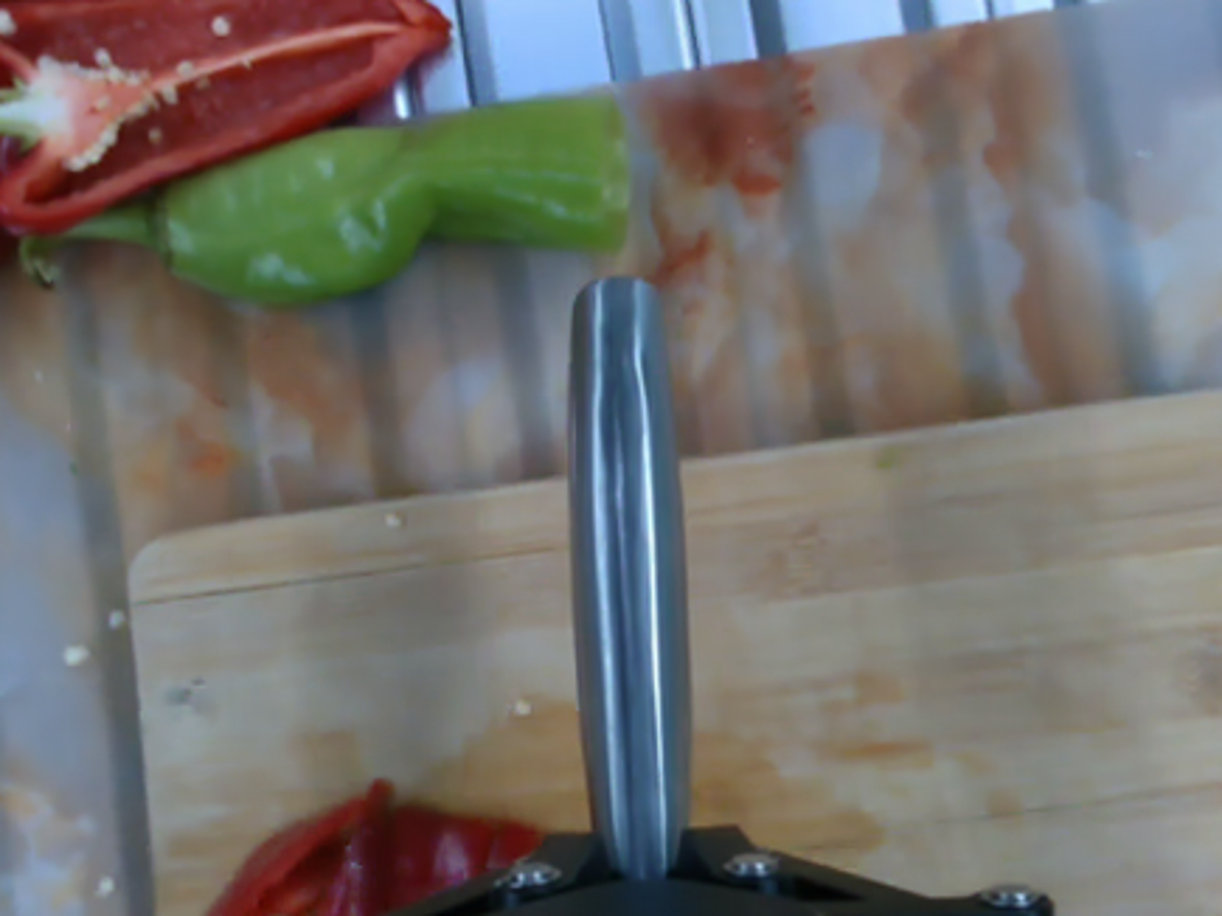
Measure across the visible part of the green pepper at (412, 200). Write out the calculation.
Actual size ≈ 12.5 cm
Edges: (150, 247), (629, 162)
Apparent size = √((629 − 150)² + (247 − 162)²) = 486 px
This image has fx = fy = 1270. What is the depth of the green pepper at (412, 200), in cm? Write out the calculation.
Depth = focal length × actual size / apparent size = 1270 × 12.5 / 486 = 32.7 cm
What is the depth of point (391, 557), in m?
0.324
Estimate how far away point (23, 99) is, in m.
0.307
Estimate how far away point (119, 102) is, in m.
0.316
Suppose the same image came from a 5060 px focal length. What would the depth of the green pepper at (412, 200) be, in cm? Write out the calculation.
Depth = focal length × actual size / apparent size = 5060 × 12.5 / 486 = 130.1 cm
